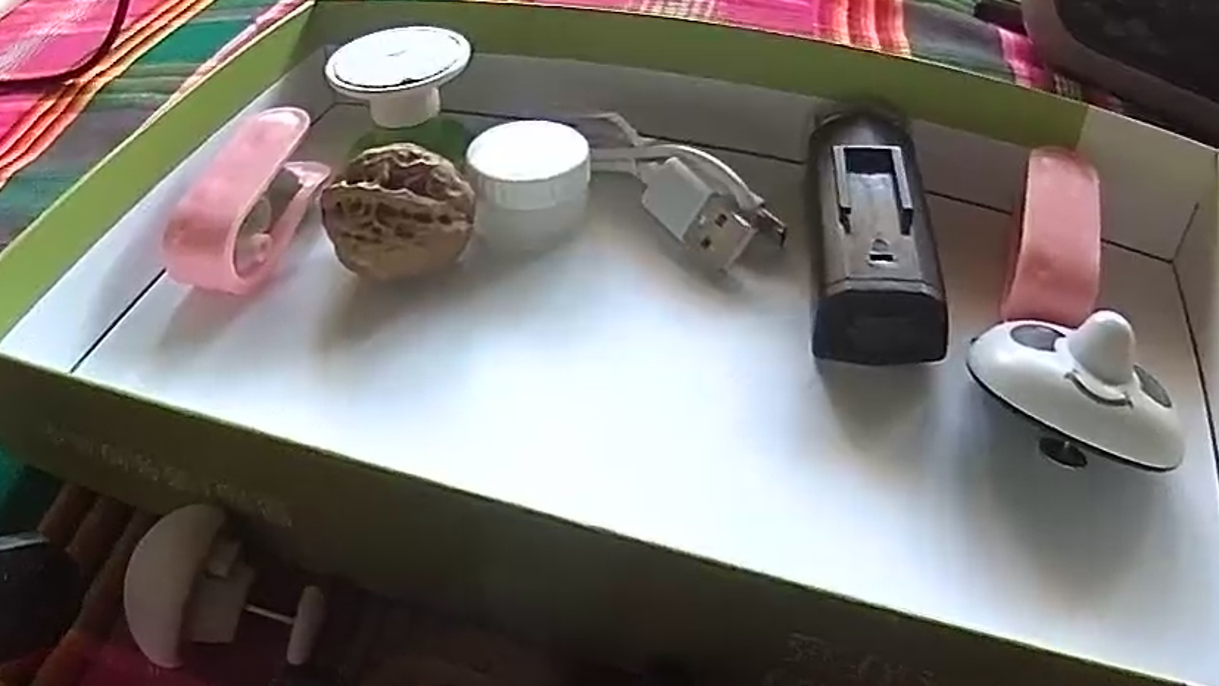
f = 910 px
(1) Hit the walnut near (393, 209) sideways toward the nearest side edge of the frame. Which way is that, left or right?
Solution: left
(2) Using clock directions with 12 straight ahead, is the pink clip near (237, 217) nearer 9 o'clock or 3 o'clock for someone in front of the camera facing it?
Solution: 3 o'clock
